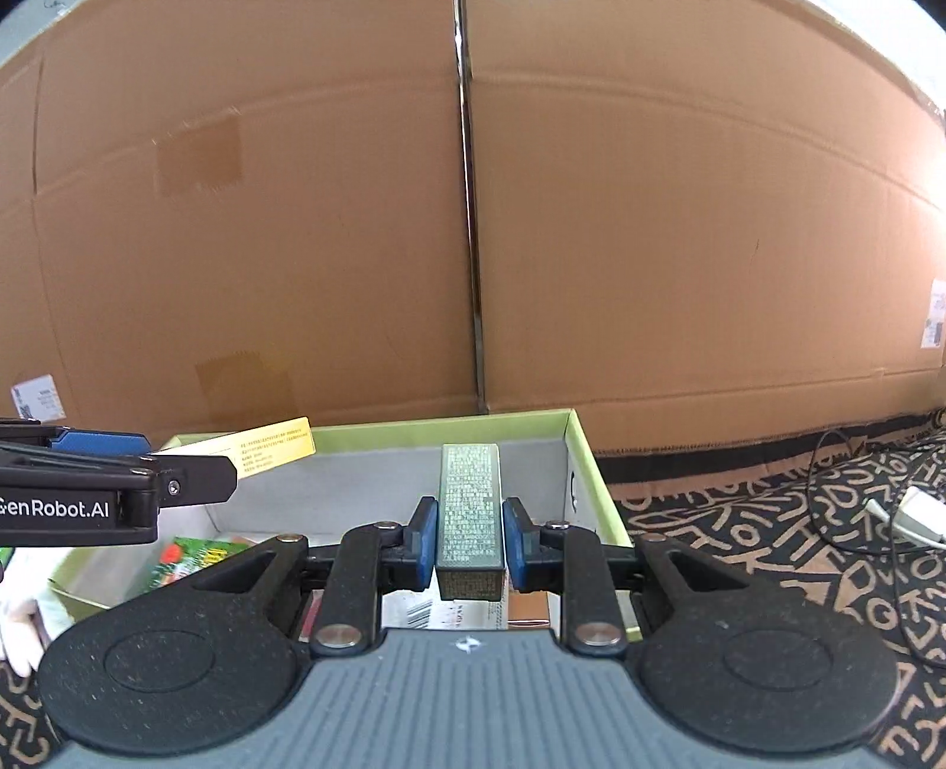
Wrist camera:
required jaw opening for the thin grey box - 2 centimeters
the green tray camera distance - 23 centimeters
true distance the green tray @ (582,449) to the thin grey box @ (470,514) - 12 centimeters
